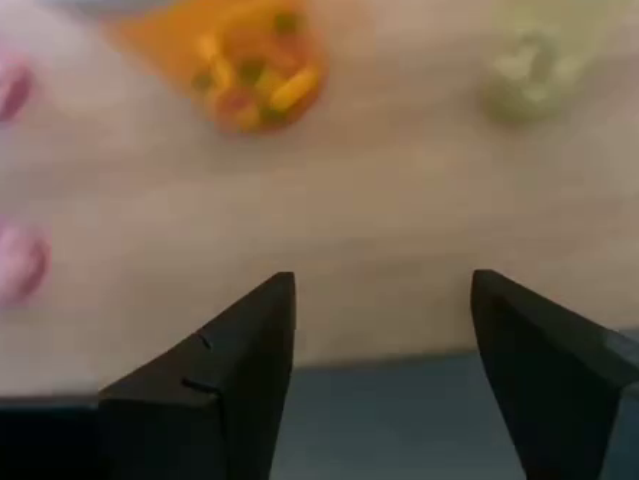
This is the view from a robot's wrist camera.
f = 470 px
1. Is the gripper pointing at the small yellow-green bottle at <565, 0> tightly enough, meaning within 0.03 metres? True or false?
false
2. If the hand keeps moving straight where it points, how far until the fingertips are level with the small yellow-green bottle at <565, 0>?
I'd say 0.036 metres.
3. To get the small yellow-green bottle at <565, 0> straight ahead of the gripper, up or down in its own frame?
The gripper should go up.
